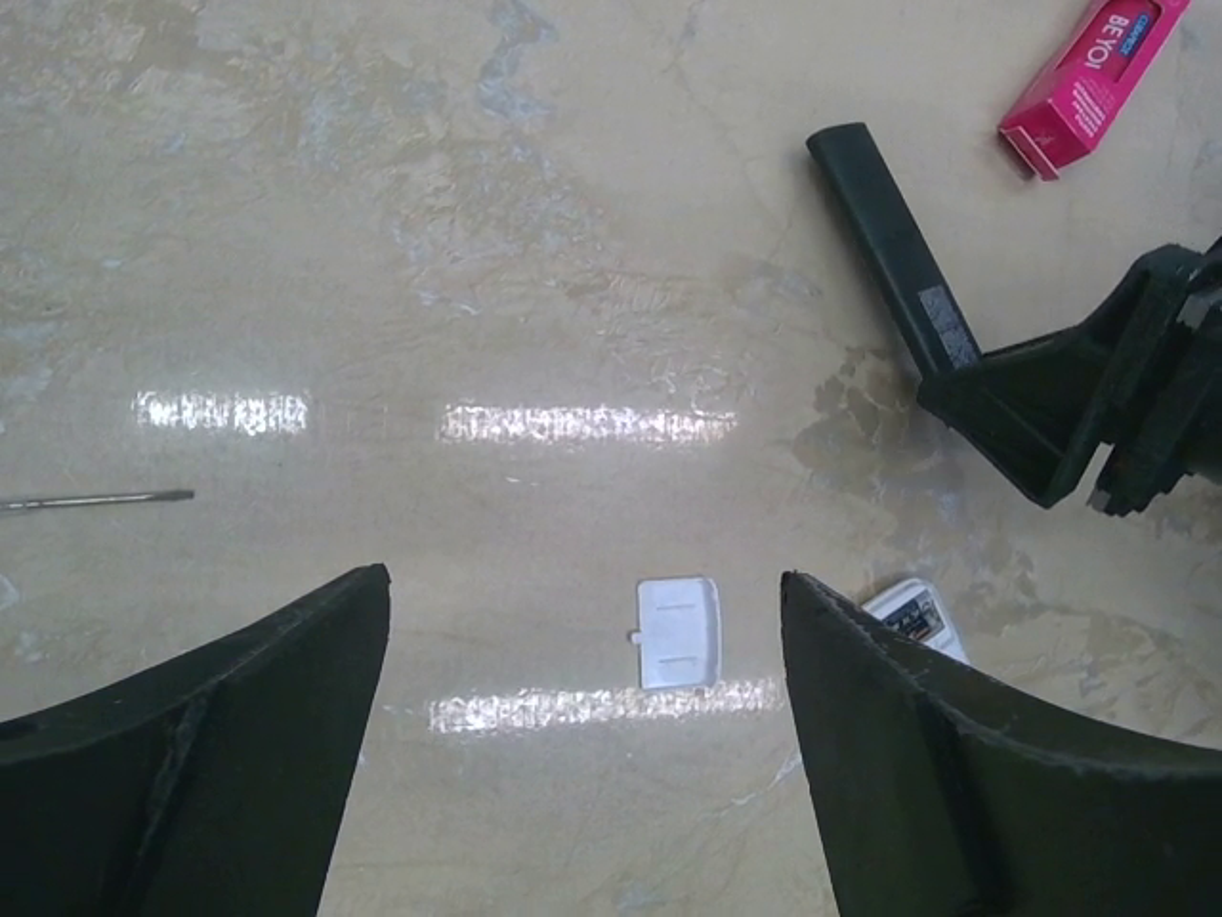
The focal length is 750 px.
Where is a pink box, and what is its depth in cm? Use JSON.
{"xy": [1106, 81], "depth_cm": 38.5}
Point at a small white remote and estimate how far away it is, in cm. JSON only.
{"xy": [911, 618], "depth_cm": 35.1}
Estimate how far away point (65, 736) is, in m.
0.069
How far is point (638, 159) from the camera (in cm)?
34.0
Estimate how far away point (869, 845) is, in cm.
9.7
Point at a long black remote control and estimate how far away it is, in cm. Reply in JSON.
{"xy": [894, 241], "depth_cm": 34.1}
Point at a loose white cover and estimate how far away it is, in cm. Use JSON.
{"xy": [678, 631], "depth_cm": 33.1}
